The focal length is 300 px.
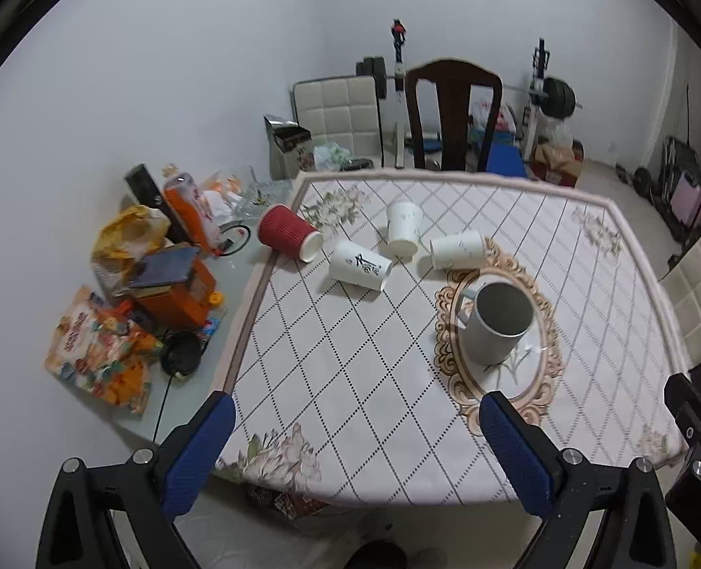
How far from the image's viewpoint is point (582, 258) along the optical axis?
1.599 ft

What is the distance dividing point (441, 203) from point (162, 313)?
607 millimetres

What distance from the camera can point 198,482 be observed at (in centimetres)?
7.1

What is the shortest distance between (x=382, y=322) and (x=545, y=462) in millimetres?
403

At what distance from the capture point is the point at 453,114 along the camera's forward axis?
1063mm

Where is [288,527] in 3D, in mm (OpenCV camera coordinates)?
(-141, 530, 482)

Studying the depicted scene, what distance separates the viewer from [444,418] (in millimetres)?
357

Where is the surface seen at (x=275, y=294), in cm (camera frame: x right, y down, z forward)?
(-13.4, 1.7, 52.5)

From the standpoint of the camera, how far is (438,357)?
41.3 centimetres

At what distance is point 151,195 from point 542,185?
915 millimetres

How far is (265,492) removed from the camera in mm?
531

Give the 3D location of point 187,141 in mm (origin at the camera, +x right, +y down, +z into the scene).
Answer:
(-430, -388, 642)

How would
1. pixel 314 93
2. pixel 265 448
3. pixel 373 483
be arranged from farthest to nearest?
pixel 314 93 → pixel 265 448 → pixel 373 483

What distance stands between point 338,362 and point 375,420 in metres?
0.104

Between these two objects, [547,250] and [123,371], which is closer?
[123,371]

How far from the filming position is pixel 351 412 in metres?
0.381

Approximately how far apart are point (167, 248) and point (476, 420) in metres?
0.579

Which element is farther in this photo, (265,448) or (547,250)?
(547,250)

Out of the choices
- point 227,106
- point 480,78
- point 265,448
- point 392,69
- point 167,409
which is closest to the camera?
point 265,448

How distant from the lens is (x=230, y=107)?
31.24 inches

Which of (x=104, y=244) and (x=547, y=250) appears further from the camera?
(x=547, y=250)

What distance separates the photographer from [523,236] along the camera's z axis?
539mm

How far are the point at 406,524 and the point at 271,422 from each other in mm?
772
